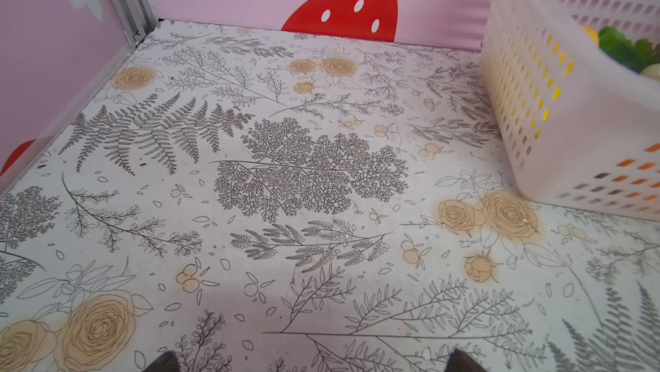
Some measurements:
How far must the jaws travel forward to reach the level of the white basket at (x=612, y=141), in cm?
8.9
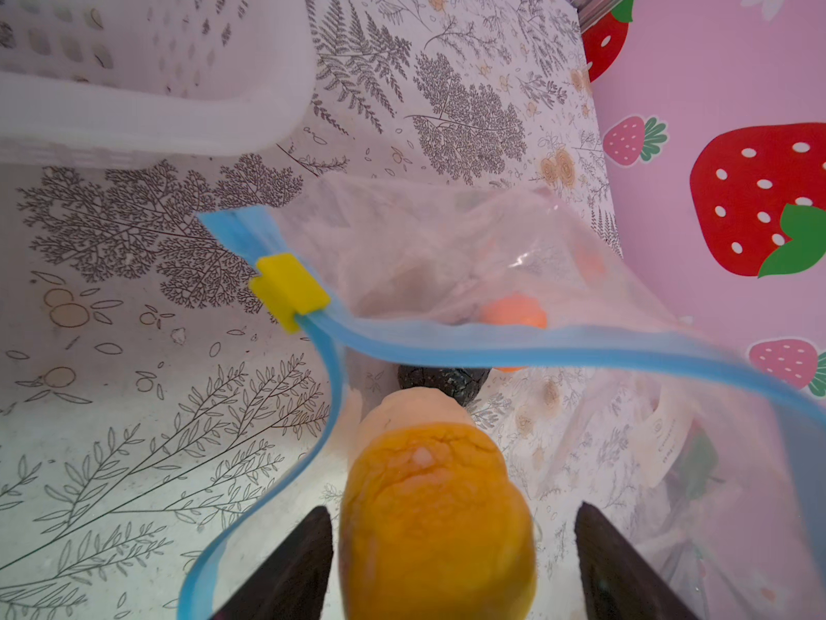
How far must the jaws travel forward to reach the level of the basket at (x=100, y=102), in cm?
3.6
